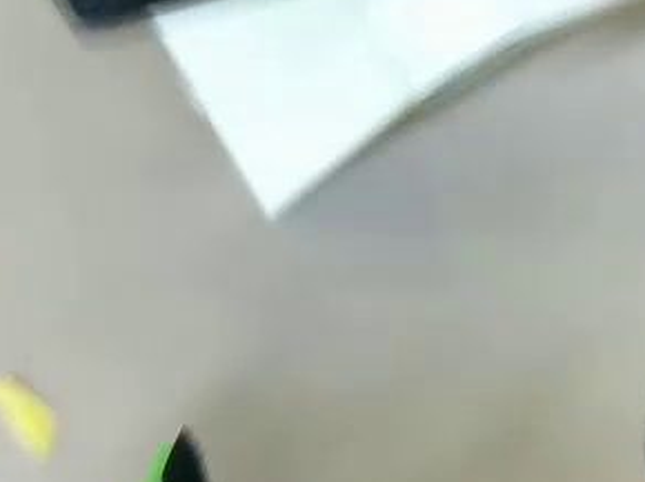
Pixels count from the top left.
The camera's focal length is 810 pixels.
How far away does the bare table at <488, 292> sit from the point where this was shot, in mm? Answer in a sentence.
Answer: It's 214 millimetres away.
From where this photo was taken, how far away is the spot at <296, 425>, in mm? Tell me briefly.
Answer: Depth: 225 millimetres.
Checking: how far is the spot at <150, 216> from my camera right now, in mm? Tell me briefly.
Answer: 228 millimetres.
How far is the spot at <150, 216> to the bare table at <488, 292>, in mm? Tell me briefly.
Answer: Roughly 97 millimetres.
